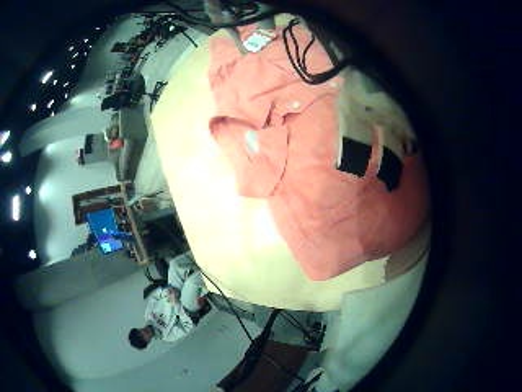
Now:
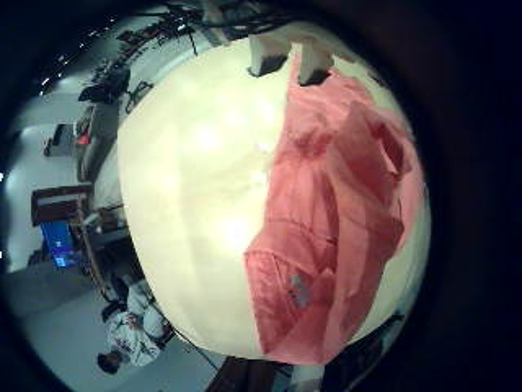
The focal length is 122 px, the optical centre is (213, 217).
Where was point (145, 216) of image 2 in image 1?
[180, 165]
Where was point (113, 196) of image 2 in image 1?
[154, 188]
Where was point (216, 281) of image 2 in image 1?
[231, 194]
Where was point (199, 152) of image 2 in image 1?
[209, 107]
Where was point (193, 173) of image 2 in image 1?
[207, 120]
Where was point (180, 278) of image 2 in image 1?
[206, 205]
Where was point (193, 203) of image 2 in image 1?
[209, 138]
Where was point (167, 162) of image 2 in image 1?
[190, 121]
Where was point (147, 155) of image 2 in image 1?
[177, 123]
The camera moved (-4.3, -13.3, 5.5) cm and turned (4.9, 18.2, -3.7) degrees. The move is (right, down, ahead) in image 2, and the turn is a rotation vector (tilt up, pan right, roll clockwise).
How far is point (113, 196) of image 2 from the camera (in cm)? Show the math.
In image 1: (154, 188)
Lens distortion: too large to triangulate
Depth: about 192.4 cm
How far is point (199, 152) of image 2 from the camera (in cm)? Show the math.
In image 1: (209, 107)
Lens distortion: too large to triangulate
Depth: about 16.6 cm
